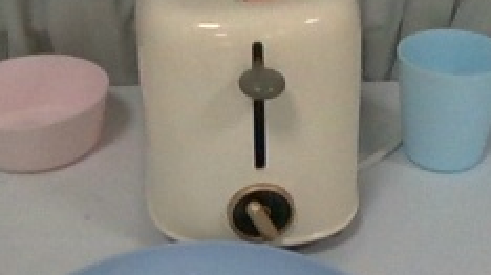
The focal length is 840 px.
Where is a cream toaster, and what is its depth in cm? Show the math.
Pixel: (248, 61)
Endpoints: (141, 76), (359, 76)
Apparent span = 359 - 141 = 218 px
True span ≈ 12.4 cm
Distance = focal length * true span / apparent span = 840 * 12.4 / 218 = 47.8 cm
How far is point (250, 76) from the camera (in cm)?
44.1
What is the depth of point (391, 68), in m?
0.704
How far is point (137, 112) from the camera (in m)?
0.696
